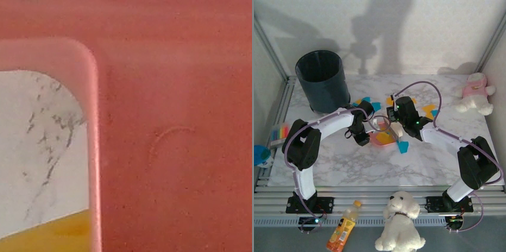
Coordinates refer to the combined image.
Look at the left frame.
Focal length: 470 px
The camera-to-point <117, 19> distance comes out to 93 millimetres.
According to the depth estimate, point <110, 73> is 58 millimetres from the camera.
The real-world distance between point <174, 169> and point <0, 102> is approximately 71 millimetres.
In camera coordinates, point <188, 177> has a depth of 60 millimetres.
